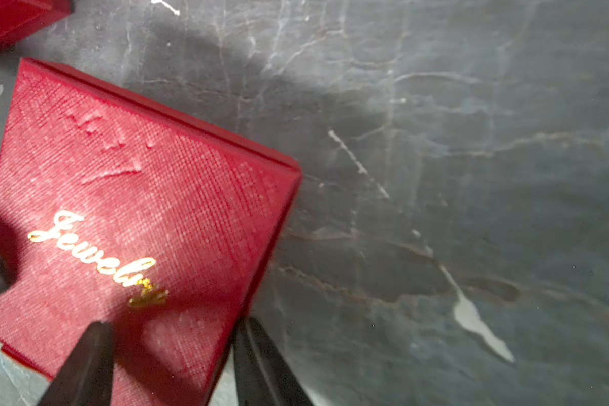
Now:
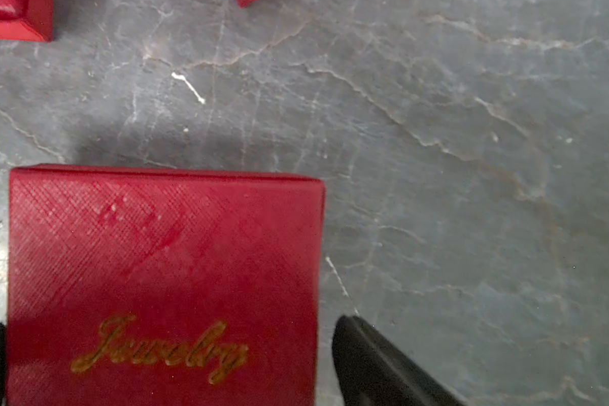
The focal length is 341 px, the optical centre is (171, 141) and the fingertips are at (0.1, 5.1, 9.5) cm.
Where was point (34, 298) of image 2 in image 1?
[15, 167]
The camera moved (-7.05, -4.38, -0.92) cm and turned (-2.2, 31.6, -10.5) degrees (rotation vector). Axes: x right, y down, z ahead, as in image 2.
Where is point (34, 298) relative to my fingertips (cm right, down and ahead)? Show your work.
Match in image 1: (15, 167)
Lens distortion: small
Corrected for the turn = (15, 167) rotated by (2.2, -31.6, 10.5) degrees = (-339, 94)
Shift in x = -339 − 34 = -373 px
Pixels from centre = -339 − 171 = -510 px
Depth = (focal length × move right − pixels from centre × move ahead) ÷ shift = (341 × (-7.05) − (-510) × (-0.92)) ÷ (-373) = (-2404.05 − 469.2) ÷ (-373) = -2873.25 ÷ (-373) = 7.7 cm
Right of the camera ≈ -3.1 cm
Down from the camera ≈ 3.3 cm
From the fingertips = (right, down, depth) − fingertips = (-3.1, 3.3, 7.7) − (0.1, 5.1, 9.5) = (-3.2, -1.8, -1.8) cm
Between the fingers? no
